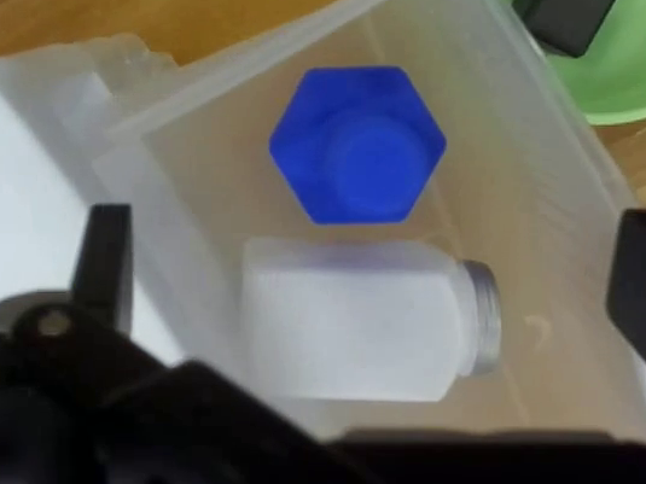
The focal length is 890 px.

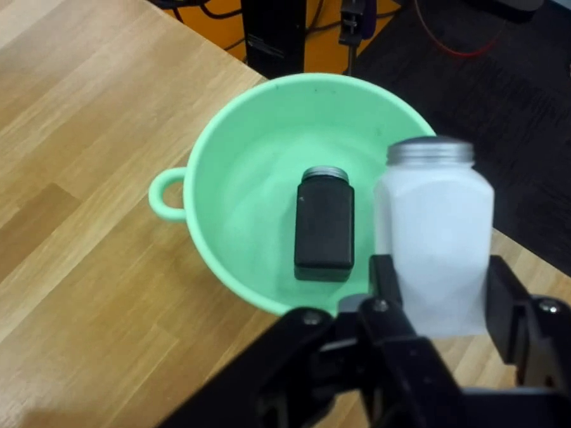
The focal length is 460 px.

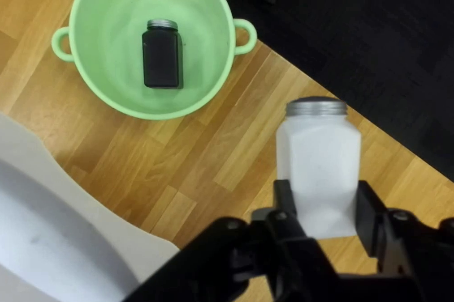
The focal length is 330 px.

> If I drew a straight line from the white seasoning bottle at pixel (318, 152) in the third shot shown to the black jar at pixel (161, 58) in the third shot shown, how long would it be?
24 cm
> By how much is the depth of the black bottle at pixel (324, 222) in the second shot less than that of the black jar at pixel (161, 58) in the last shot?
6 cm
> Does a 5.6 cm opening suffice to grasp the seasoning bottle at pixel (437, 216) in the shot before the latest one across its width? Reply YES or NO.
YES
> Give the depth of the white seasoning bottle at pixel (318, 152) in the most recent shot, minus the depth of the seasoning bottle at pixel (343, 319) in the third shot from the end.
-7 cm
